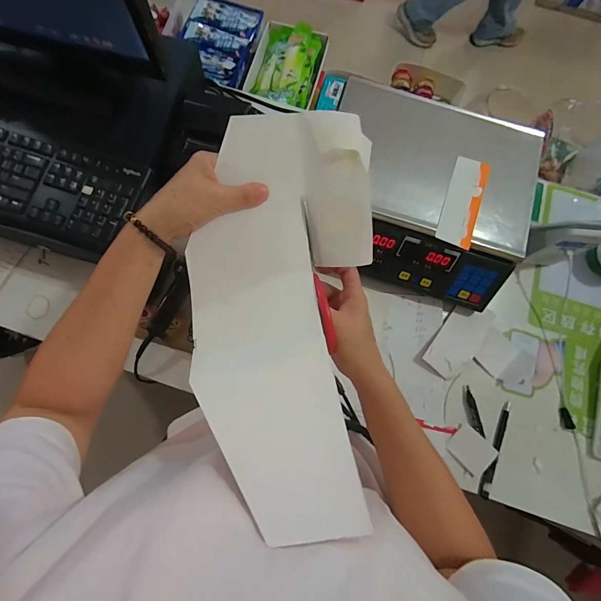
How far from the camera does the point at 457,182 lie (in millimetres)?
561

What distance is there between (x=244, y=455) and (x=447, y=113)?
1.898 ft

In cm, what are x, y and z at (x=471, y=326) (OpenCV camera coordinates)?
(29.8, 4.2, 64.7)

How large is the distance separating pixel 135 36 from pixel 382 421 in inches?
21.75

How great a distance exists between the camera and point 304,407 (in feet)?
0.96

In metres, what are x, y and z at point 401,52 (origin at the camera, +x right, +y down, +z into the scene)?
(0.465, -1.167, 1.588)

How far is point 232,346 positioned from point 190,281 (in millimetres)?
80

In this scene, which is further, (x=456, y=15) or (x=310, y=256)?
(x=456, y=15)

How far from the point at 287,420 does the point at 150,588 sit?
133mm

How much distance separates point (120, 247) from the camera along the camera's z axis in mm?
303

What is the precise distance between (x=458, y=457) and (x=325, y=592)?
0.48m

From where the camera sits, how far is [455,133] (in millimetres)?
561

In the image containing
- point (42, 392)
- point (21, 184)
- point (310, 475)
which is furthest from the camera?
point (21, 184)

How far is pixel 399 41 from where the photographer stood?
1635 mm

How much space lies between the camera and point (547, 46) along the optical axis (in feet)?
5.78

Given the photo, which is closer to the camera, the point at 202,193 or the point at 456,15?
the point at 202,193

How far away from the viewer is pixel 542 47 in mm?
1766

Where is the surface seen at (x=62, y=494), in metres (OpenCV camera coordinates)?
(-0.170, 0.136, 0.245)

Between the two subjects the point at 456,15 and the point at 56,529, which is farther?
the point at 456,15

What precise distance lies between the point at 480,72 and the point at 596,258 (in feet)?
5.53

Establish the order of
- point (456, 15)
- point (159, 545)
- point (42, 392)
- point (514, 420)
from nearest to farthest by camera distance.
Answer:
point (159, 545), point (42, 392), point (514, 420), point (456, 15)

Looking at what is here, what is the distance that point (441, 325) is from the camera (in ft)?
2.10

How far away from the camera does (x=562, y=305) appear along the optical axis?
2.165ft
